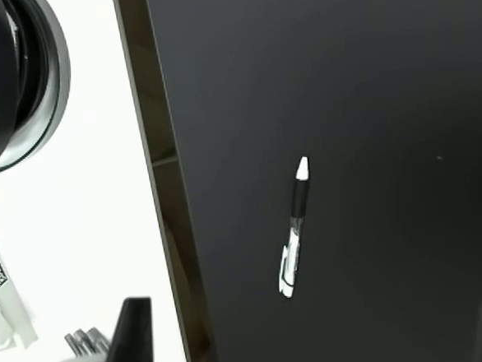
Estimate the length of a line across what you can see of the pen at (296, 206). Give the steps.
Physical size ≈ 13.2 cm
Opposite edges: (284, 296), (304, 157)
Size in the image = √((304 - 284)² + (296 - 157)²) = 140 px
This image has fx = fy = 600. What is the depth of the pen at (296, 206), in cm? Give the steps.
Depth = focal length × physical size / size in the image = 600 × 13.2 / 140 = 56.6 cm
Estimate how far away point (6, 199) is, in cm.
59.7
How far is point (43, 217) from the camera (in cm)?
59.9
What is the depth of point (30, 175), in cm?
58.6
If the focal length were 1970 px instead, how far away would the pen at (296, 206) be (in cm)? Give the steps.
Depth = focal length × physical size / size in the image = 1970 × 13.2 / 140 = 185.7 cm
